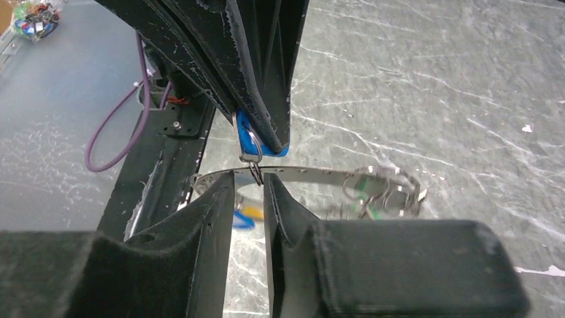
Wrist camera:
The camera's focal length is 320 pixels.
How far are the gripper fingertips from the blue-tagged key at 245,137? roughly 0.031m
